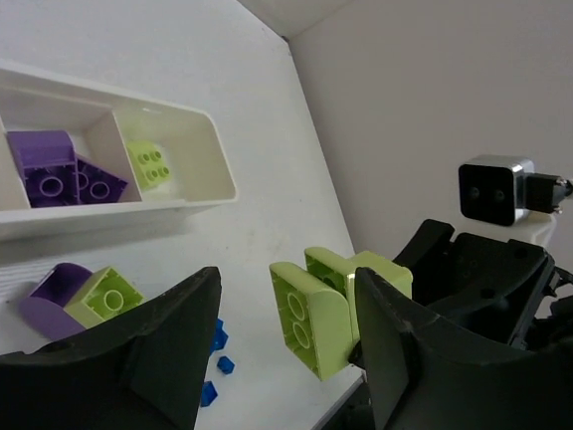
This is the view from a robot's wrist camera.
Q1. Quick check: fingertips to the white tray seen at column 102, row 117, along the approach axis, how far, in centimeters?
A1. 18.6 cm along the approach axis.

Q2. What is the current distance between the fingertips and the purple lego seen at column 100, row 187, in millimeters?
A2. Something like 212 mm.

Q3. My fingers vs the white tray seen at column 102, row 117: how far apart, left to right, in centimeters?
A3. Something like 15.8 cm to the left.

